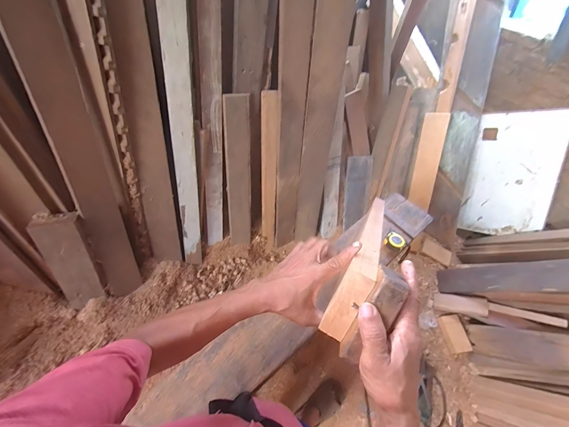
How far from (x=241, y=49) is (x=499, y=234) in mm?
1630

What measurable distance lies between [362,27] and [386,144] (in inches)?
26.23

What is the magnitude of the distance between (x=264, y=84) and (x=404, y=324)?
96.9 centimetres

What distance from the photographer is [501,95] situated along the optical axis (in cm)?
128.2

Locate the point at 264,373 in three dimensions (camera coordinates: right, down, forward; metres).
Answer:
(-0.057, 0.442, 0.727)

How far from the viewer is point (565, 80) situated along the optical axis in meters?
1.10

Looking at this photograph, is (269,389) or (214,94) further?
(269,389)

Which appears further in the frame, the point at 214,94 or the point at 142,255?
the point at 142,255

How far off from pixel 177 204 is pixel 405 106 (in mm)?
1099

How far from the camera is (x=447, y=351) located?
4.311ft

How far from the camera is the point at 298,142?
1.14 m

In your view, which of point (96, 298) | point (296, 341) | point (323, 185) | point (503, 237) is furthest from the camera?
point (503, 237)

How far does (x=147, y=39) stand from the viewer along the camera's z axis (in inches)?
29.95

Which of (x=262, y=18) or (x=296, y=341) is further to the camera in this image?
(x=262, y=18)

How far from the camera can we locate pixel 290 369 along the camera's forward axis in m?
1.25

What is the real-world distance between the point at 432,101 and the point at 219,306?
1.40 m

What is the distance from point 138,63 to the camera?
2.525ft

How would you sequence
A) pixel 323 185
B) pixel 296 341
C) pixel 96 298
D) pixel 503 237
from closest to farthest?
pixel 296 341, pixel 96 298, pixel 323 185, pixel 503 237

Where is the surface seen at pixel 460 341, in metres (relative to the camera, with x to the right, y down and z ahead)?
(0.868, 0.632, 1.321)

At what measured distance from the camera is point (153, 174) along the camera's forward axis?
95.6 cm

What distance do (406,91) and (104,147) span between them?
122.7 centimetres

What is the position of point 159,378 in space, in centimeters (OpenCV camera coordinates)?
(-34.0, 44.7, 70.7)

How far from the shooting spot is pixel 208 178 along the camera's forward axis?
1094 mm
